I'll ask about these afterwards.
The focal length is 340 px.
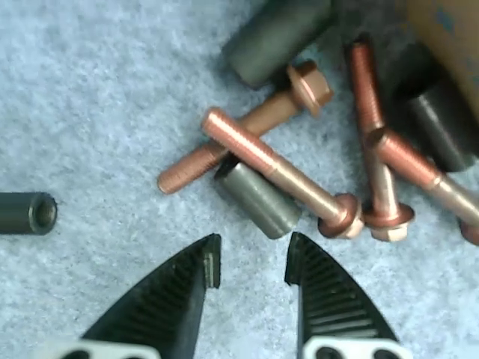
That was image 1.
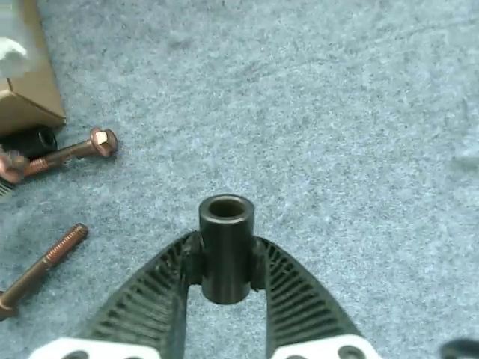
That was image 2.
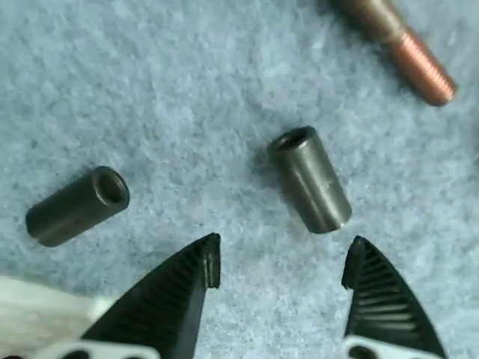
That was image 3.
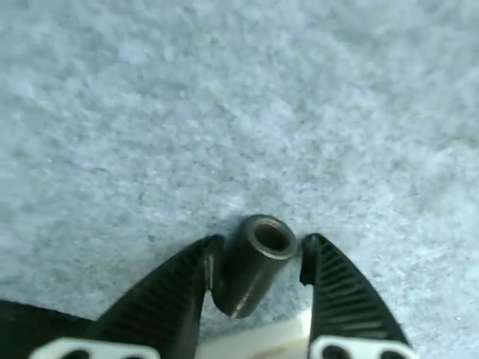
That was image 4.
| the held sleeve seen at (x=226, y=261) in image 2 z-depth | 109 mm |
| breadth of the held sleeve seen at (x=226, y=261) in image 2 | 18 mm |
